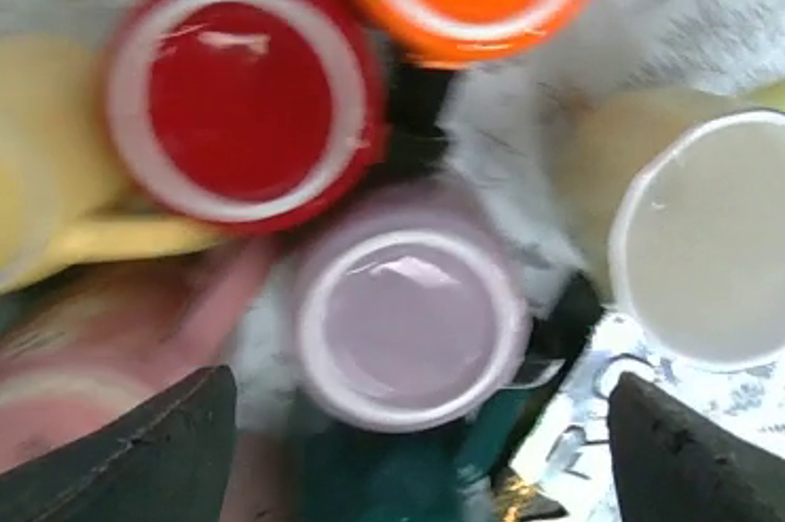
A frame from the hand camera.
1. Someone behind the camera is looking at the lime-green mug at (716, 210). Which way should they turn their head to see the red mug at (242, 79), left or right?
left
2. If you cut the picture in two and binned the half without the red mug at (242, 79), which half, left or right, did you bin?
right
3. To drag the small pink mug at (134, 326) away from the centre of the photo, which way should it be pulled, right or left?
left
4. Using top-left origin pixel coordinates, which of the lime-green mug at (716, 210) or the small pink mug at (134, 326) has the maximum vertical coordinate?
the small pink mug
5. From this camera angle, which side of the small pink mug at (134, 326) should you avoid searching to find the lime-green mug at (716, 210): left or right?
left
